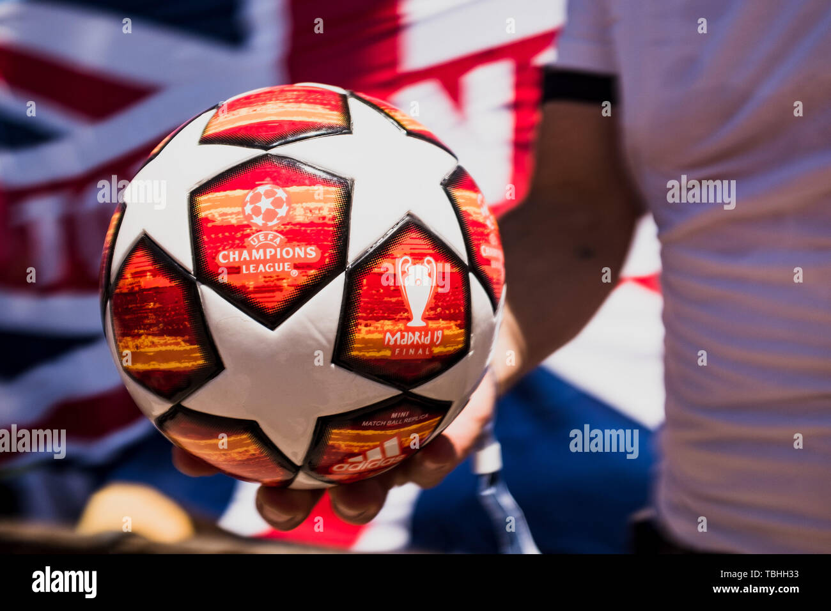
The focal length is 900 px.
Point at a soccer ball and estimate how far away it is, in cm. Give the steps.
Position in the image: (301, 286)
Edges: (118, 365), (484, 203)
Span in the image = √((484 − 118)² + (365 − 203)²) = 400 px
True span ≈ 14.2 cm
Depth = focal length × true span / span in the image = 900 × 14.2 / 400 = 31.9 cm
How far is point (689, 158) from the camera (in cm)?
39.9
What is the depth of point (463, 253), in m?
0.333
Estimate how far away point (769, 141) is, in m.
0.374
